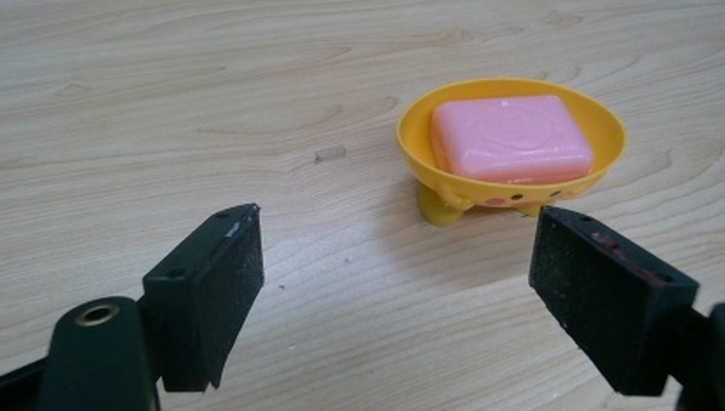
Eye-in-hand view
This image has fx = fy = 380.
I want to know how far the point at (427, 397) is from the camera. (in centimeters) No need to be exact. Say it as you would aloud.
Eighteen centimetres

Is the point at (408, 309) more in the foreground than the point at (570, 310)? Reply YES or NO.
NO

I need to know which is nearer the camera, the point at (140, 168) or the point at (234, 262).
The point at (234, 262)

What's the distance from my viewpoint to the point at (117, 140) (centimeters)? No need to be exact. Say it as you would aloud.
Twenty-four centimetres

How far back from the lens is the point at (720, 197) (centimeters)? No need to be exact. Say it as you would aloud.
Twenty-six centimetres

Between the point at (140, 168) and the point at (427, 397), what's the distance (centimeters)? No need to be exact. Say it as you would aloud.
Twenty-one centimetres

